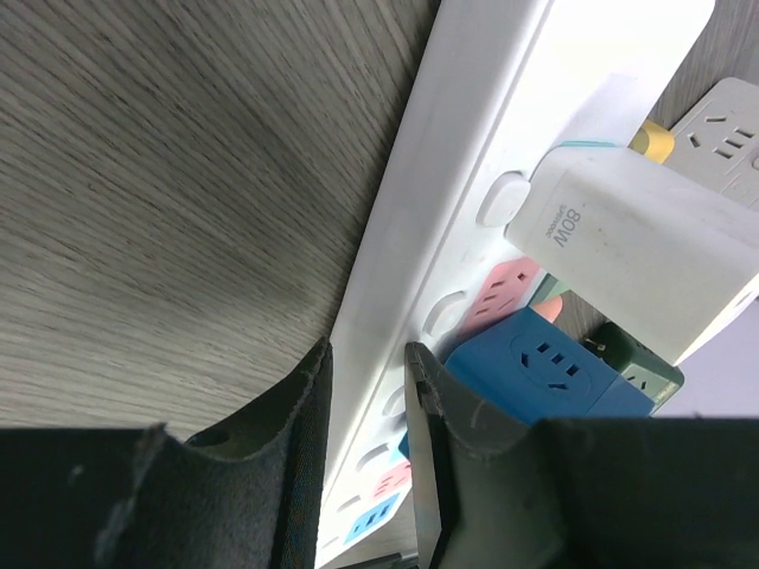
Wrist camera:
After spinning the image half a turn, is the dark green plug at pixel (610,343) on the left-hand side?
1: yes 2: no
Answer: 1: yes
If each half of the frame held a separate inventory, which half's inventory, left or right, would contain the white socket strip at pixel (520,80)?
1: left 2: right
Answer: 2: right
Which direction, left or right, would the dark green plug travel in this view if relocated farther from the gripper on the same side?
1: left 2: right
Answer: 2: right
